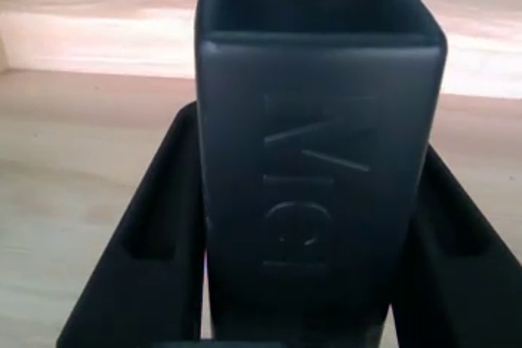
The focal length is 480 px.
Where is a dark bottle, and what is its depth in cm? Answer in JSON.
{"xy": [323, 42], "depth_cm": 6.5}
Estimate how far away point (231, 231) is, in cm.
8.1
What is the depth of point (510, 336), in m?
0.07
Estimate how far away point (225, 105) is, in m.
0.07
